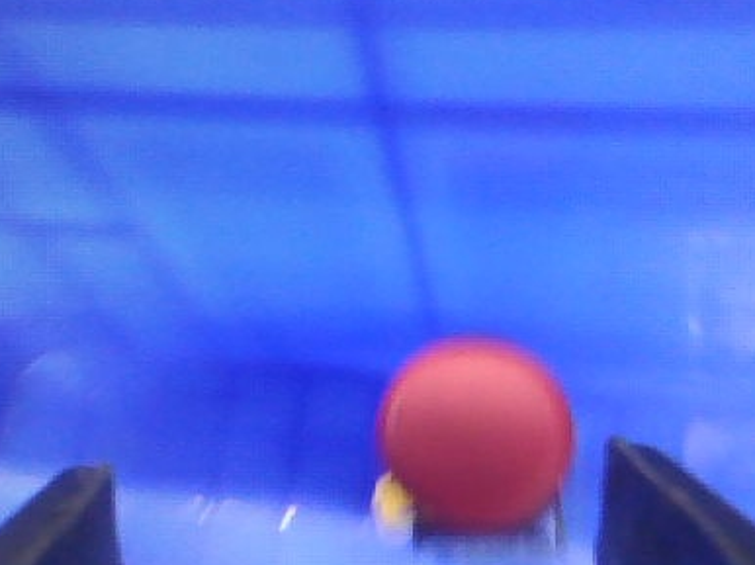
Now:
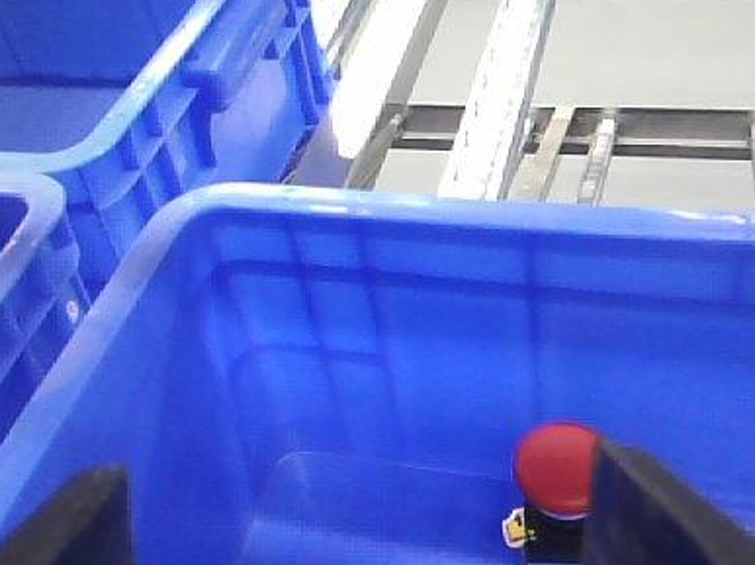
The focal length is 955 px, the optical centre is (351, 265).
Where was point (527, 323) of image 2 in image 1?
[382, 169]
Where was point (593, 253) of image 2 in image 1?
[514, 25]
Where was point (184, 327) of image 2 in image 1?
out of view
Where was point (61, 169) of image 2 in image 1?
out of view
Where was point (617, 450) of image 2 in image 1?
on the gripper
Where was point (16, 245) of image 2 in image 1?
out of view
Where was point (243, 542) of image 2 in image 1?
out of view
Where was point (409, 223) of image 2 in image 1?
out of view
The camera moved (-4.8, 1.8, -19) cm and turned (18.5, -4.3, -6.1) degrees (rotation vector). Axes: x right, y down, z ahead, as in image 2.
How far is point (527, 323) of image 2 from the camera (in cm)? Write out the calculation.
Same point in image 1: (382, 169)
Lens distortion: small
Corrected for the turn = (382, 169) rotated by (-18.5, 4.3, 6.1) degrees = (449, 489)
Shift in y = 489 - 323 = 166 px
Pixels from centre = 489 - 265 = 224 px
Depth = (focal length * move down - pixels from centre * move ahead) / shift = (955 * 1.8 - 224 * (-19)) / 166 = (1719 - (-4256)) / 166 = 5975 / 166 = 36.0 cm
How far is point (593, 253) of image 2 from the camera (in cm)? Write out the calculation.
Same point in image 1: (514, 25)
Lens distortion: small
Corrected for the turn = (514, 25) rotated by (-18.5, 4.3, 6.1) degrees = (592, 359)
Shift in y = 359 - 253 = 106 px
Pixels from centre = 359 - 265 = 94 px
Depth = (focal length * move down - pixels from centre * move ahead) / shift = (955 * 1.8 - 94 * (-19)) / 106 = (1719 - (-1786)) / 106 = 3505 / 106 = 33.1 cm
